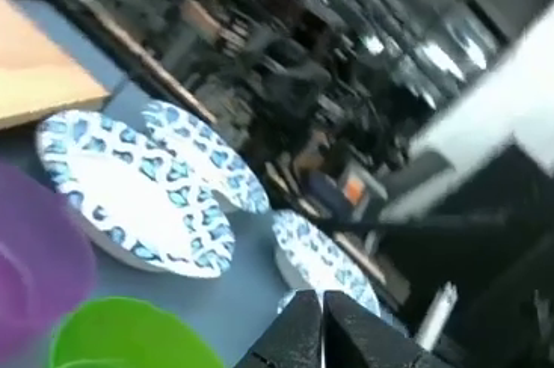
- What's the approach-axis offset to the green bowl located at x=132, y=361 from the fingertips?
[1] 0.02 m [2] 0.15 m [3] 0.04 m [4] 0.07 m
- 2
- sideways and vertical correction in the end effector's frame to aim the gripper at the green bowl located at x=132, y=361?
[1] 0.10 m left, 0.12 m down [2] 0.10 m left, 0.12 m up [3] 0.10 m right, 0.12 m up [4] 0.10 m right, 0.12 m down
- 1
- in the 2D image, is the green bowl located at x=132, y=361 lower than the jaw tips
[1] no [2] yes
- 2
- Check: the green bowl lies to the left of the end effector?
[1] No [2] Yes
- 2
